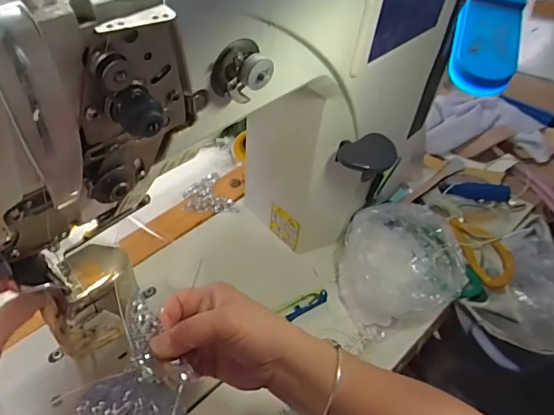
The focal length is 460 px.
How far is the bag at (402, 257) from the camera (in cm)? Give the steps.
Endpoints: (336, 264), (464, 264)
Physical span ≈ 15.1 cm
Apparent span = 464 - 336 = 128 px
Distance = focal length · physical span / apparent span = 460 · 15.1 / 128 = 54.3 cm
